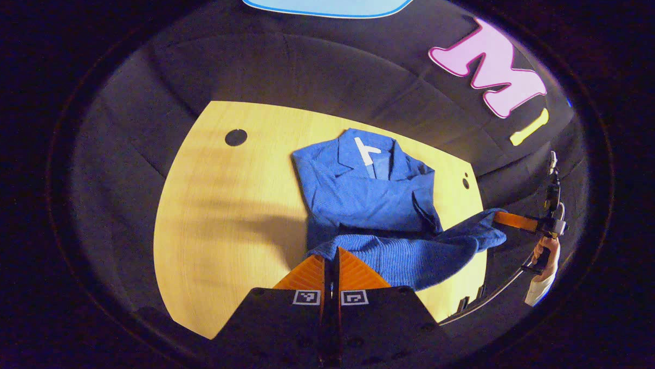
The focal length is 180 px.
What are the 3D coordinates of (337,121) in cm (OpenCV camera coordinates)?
(2.9, -20.9, 47.9)

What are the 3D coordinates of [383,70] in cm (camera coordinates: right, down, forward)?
(11.8, -28.1, 28.4)

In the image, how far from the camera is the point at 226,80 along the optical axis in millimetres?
301

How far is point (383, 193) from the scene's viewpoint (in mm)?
405

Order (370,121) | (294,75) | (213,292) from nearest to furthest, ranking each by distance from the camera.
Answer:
(213,292)
(294,75)
(370,121)

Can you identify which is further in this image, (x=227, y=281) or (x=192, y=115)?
(x=192, y=115)

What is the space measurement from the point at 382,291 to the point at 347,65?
40.8 centimetres

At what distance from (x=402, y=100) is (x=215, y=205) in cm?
53.4

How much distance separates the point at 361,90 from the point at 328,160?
8.51 inches

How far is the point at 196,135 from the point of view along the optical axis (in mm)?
369

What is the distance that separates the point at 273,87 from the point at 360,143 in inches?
11.22

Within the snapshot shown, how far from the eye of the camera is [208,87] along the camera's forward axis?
309 millimetres

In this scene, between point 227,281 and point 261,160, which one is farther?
point 261,160

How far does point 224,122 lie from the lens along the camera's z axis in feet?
1.328

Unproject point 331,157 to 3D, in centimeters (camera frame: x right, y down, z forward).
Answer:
(1.0, -7.5, 41.3)

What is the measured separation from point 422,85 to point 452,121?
0.207 m

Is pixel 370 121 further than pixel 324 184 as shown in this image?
Yes

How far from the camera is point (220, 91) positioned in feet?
1.115

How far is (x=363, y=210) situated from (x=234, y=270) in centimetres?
31.7

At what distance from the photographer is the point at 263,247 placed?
0.312 m

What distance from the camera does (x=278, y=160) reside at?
40.4 cm

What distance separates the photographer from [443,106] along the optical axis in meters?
0.355

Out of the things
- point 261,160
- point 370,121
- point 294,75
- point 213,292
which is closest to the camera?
point 213,292
